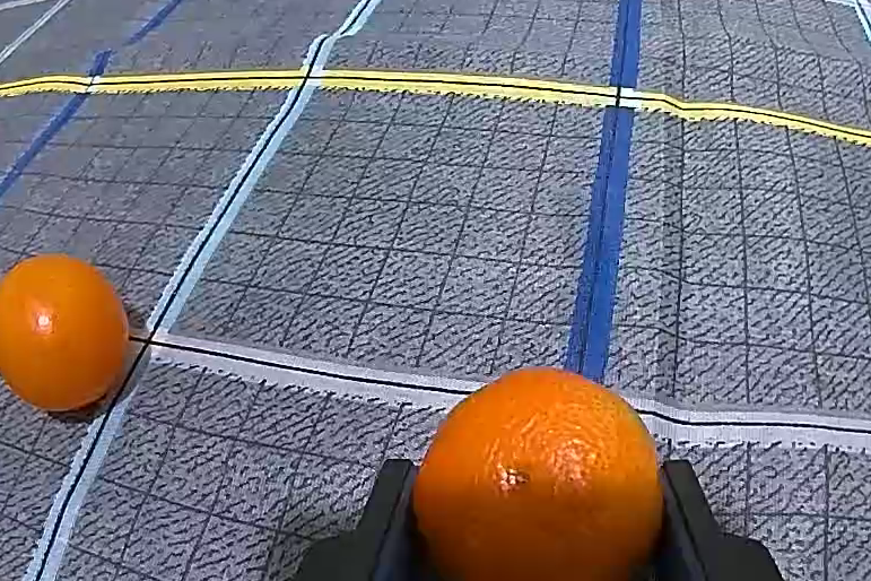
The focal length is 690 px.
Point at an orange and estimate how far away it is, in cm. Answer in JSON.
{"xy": [534, 491], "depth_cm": 9.5}
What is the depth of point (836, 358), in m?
0.145
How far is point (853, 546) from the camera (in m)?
0.117
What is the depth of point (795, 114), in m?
0.204
